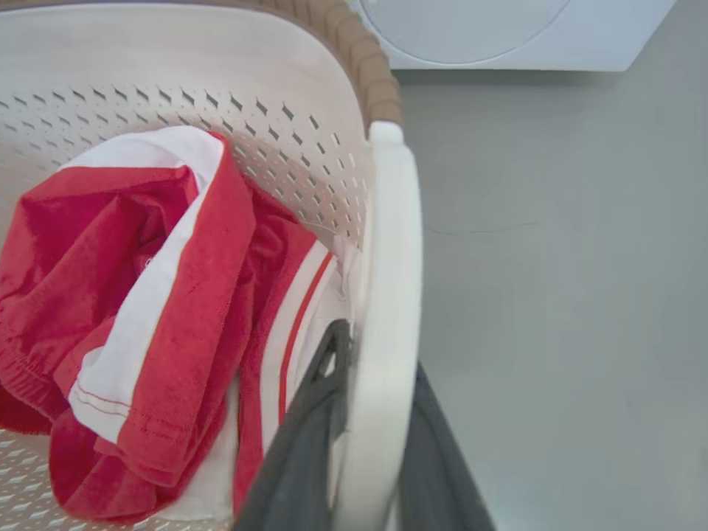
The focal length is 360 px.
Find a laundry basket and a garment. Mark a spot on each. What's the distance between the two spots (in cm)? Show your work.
Laundry basket: pixel (28, 78), depth ≈ 15.5 cm
Garment: pixel (149, 292), depth ≈ 14.3 cm
Offset across the image ≈ 11.5 cm
Depth offset = 15.5 - 14.3 = 1.2 cm
Total distance = sqrt(offset across the image^2 + depth offset^2) = sqrt(11.5^2 + 1.2^2) = 11.6 cm
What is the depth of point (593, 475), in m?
0.182
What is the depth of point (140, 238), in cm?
18.2
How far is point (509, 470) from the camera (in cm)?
19.0
